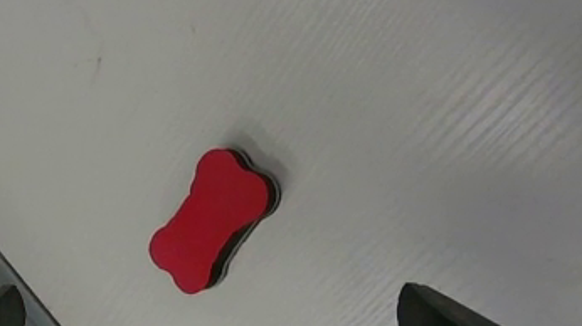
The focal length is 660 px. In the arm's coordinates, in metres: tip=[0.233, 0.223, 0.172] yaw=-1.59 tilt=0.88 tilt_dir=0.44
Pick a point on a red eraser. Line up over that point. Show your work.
Red eraser: at (232, 197)
Where the gripper would land: (384, 223)
Error right in the picture ≈ -0.067 m
Error up in the picture ≈ 0.011 m
Picture right, in the arm's axes = (cos(yaw), sin(yaw)) = (cos(-1.59), sin(-1.59)) = (-0.019, -1.000)
Picture up, in the arm's axes = (-sin(yaw), cos(yaw)) = (1.000, -0.019)
Move = error right × picture right + error up × picture up = -0.067 × (-0.019, -1.000) + 0.011 × (1.000, -0.019) = (0.012, 0.067) m
Target = tip + move = (0.233, 0.223) + (0.012, 0.067) = (0.245, 0.290) m
Length of the move = √(0.012² + 0.067²) = 0.068 m
Already lined up (within 0.02 m)? 0.068 ≥ 0.02, so no
